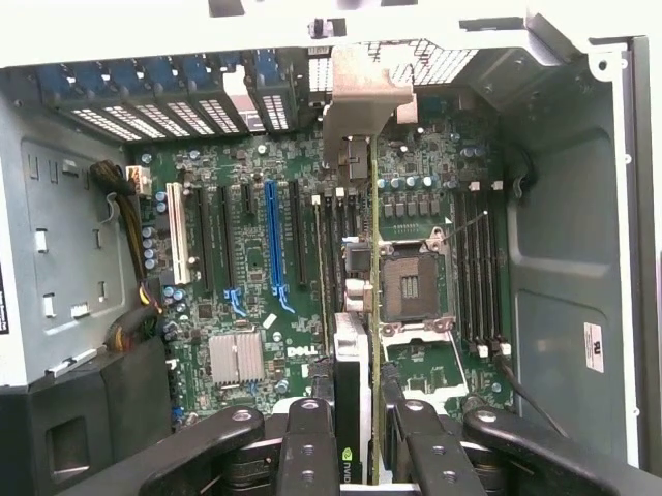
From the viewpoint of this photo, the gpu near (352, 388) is 127 millimeters away.
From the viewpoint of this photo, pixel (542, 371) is 326 millimeters away.
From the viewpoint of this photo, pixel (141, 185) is 331 millimeters away.
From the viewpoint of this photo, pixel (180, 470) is 80 millimeters away.
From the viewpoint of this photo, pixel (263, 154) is 355 millimeters away.
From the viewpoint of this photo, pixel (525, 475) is 90 millimeters away.
